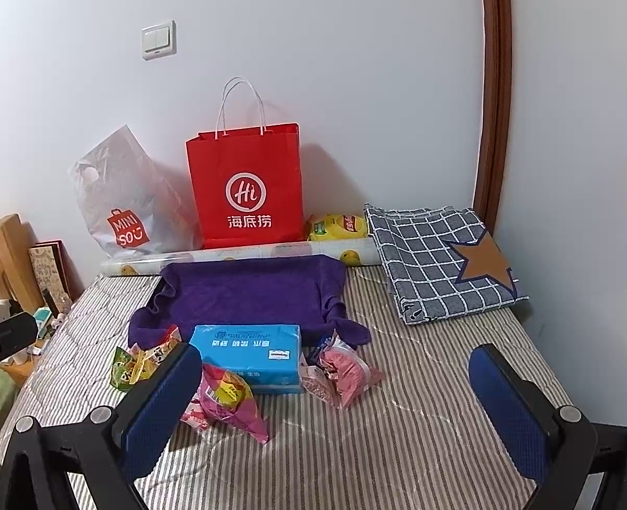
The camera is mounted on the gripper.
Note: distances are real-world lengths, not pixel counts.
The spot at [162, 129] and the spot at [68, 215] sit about 436 mm from each other.
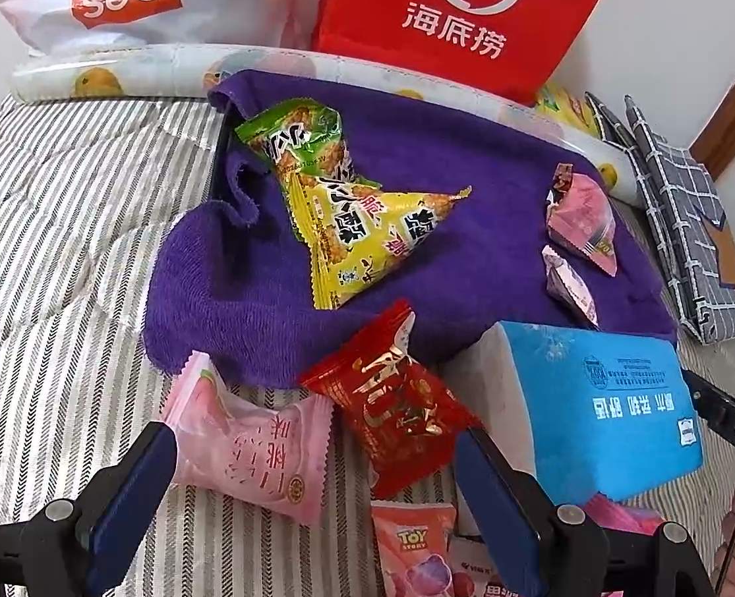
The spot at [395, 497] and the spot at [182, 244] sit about 144 mm from each other.
